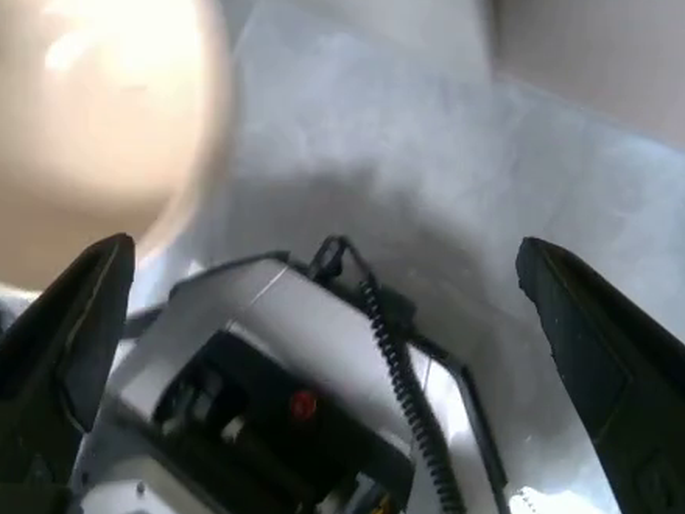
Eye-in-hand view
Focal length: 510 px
pixel [293, 56] depth (from camera)	32.4in.
pixel [539, 195] depth from viewpoint	27.9in.
viewer distance to pixel [279, 454]	23.6in.
